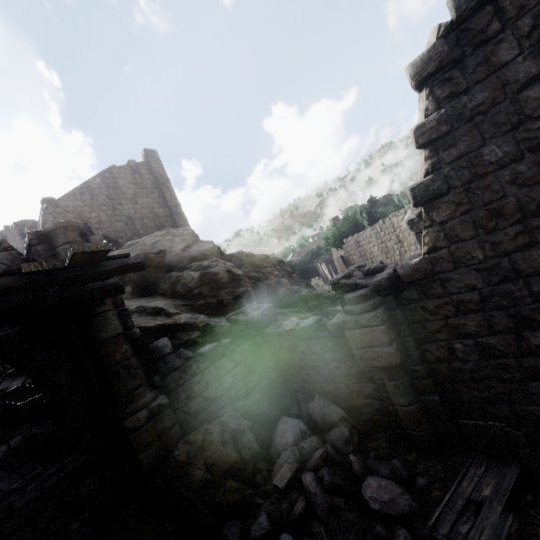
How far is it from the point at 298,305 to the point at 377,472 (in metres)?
15.2

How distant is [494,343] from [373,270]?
9.50 ft

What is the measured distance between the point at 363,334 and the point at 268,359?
14.4 ft

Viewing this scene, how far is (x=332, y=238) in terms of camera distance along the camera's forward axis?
33312 mm

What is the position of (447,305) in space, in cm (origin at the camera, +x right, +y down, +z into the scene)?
(364, 74, 554)

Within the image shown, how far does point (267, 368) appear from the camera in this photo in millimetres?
9570

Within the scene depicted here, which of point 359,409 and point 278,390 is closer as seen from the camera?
point 359,409

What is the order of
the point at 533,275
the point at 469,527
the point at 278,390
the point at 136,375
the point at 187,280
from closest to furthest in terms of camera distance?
the point at 469,527
the point at 533,275
the point at 136,375
the point at 278,390
the point at 187,280

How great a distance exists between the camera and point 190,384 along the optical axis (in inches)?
304

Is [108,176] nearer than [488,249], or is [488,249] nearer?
[488,249]

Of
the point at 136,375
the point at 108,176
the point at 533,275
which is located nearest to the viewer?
the point at 533,275

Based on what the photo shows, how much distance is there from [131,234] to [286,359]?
18305 mm

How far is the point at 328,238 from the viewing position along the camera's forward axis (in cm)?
3334

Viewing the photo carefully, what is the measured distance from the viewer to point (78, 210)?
19.6m

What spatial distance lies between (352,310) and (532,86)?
4.70 m

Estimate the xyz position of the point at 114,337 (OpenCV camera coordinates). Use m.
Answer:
(-3.70, 1.61, 6.41)

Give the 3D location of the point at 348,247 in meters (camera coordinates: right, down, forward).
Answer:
(7.33, -2.10, 25.36)

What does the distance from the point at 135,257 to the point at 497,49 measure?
639 cm

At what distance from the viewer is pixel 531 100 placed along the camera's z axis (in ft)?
13.4

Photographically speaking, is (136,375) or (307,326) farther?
(307,326)

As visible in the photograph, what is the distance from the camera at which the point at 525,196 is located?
4398 millimetres

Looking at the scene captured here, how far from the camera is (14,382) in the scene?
24.2 feet

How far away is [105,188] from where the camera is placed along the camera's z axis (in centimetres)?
2166
